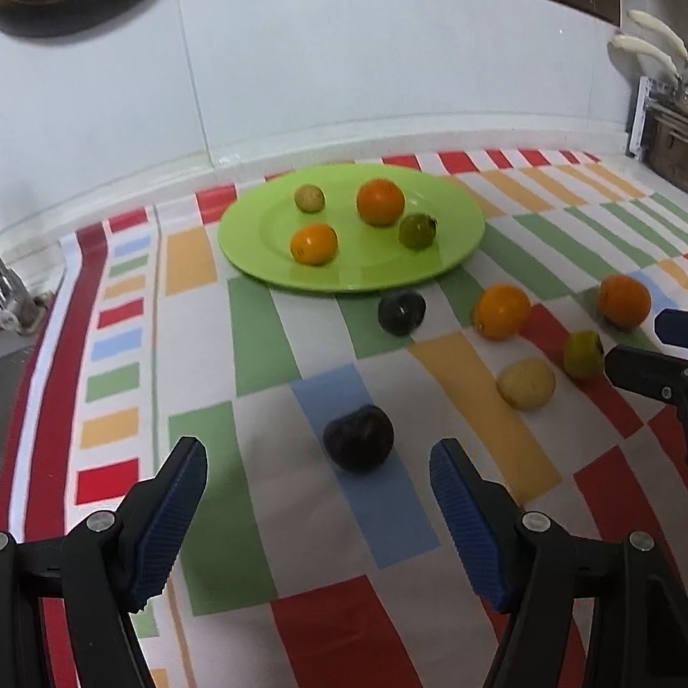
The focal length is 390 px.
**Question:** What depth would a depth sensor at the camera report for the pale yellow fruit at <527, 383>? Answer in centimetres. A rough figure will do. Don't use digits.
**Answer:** seventeen centimetres

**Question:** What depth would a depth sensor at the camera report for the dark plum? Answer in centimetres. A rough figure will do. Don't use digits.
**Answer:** sixteen centimetres

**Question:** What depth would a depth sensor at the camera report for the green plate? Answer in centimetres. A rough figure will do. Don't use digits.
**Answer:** thirty-one centimetres

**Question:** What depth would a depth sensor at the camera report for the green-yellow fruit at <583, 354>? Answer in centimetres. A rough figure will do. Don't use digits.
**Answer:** eighteen centimetres

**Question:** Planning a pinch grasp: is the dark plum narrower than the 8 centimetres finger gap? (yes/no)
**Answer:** yes

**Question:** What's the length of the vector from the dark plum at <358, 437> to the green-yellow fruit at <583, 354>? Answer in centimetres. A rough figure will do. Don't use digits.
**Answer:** thirteen centimetres

